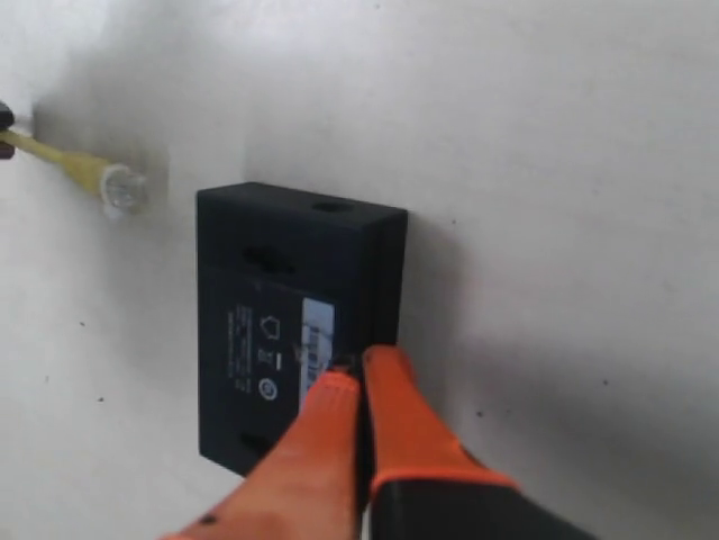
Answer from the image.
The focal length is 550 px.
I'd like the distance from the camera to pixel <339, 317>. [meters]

0.123 meters.

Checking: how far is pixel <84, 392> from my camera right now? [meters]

0.231 meters.

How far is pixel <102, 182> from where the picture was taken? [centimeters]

17.9 centimeters.

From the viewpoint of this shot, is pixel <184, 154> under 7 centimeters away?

Nope.

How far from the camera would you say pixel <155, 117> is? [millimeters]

177 millimeters.

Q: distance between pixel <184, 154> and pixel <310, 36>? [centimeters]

5.8 centimeters.

